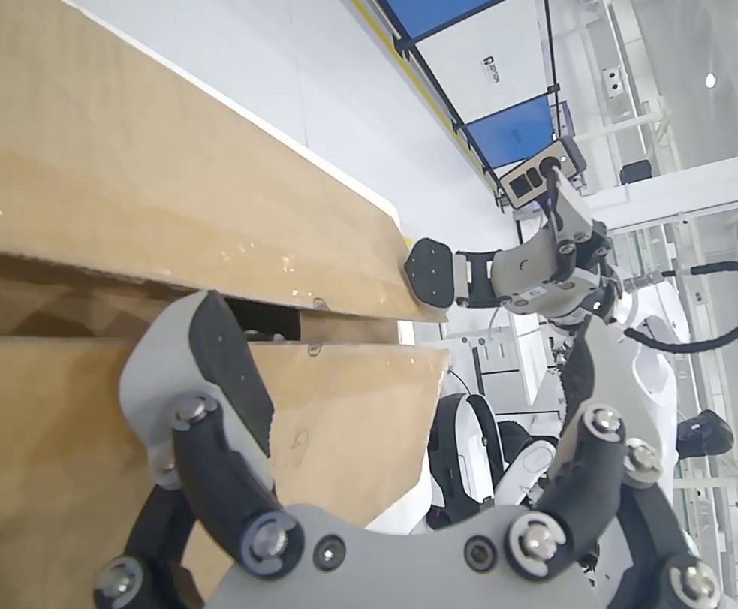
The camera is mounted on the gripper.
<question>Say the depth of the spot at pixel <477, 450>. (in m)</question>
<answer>1.818</answer>
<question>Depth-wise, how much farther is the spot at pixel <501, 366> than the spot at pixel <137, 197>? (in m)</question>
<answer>2.855</answer>
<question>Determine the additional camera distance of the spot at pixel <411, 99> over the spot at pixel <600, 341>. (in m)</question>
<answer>2.781</answer>
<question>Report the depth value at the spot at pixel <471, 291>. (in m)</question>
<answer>0.276</answer>
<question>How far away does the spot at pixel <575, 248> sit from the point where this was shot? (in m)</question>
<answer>0.214</answer>
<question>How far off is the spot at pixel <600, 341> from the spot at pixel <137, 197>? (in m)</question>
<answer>0.158</answer>
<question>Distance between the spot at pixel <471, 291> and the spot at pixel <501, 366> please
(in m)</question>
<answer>2.951</answer>
